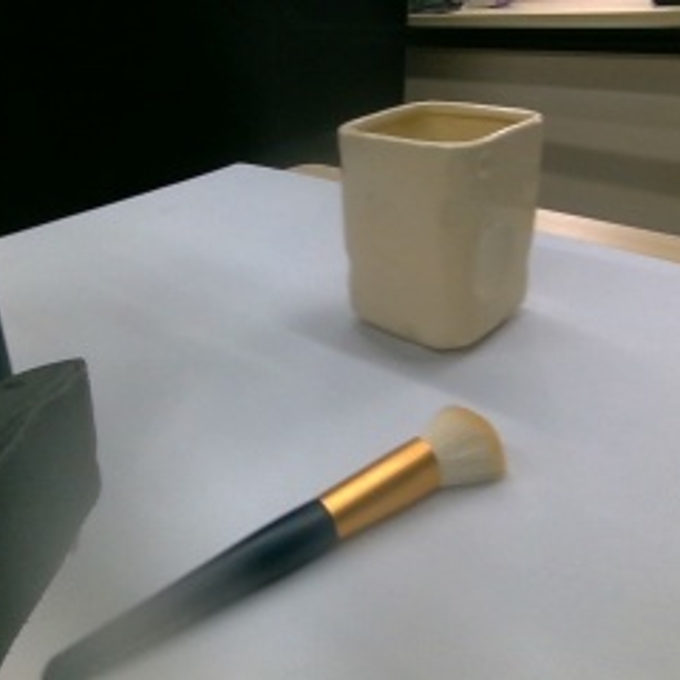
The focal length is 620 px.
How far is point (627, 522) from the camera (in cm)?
22.2
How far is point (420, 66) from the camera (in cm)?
167.0
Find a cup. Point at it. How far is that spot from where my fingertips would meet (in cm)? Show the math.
Where the fingertips would meet: at (384, 385), depth ≈ 11.2 cm
Cup: at (443, 216), depth ≈ 27.6 cm
Ahead = object depth - fingertip depth = 27.6 - 11.2 = 16.4 cm
Right of the fingertips ≈ 4.0 cm
Down from the fingertips ≈ -6.4 cm
Straight-line distance = √(ahead² + right² + down²) = √(16.4² + 4.0² + (-6.4)²) = 18.1 cm
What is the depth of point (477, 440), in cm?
23.4
